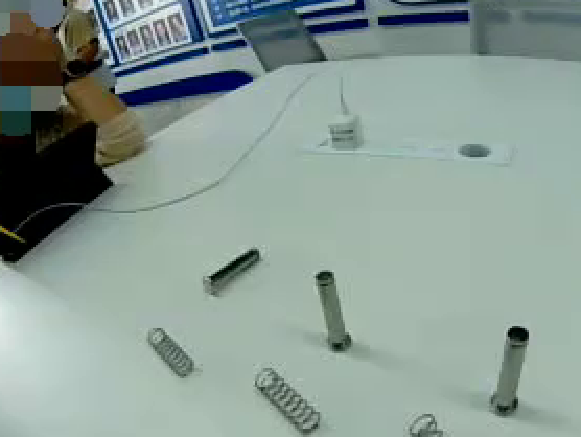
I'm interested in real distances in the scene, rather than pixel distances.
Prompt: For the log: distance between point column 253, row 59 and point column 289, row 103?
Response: 208.3 centimetres

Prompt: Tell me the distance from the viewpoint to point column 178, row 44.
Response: 301.9 centimetres

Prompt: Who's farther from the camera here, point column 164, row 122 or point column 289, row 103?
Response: Point column 164, row 122

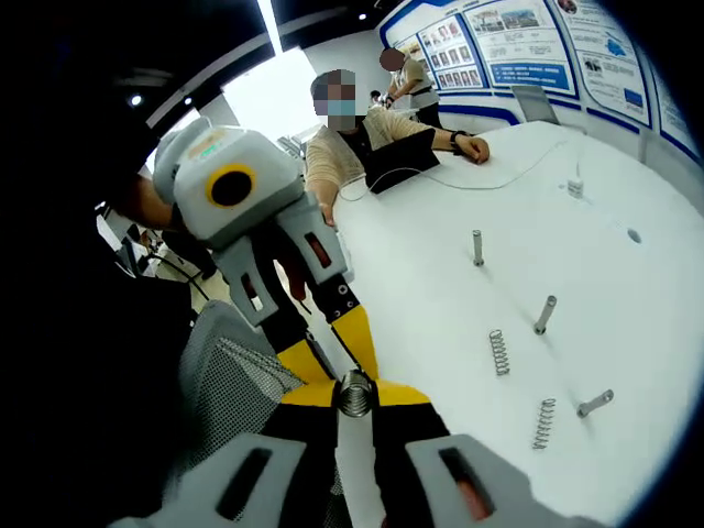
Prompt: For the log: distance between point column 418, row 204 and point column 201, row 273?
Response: 342.2 centimetres

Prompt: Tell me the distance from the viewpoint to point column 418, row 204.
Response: 48.8 centimetres

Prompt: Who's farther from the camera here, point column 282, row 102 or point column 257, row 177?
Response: Point column 282, row 102

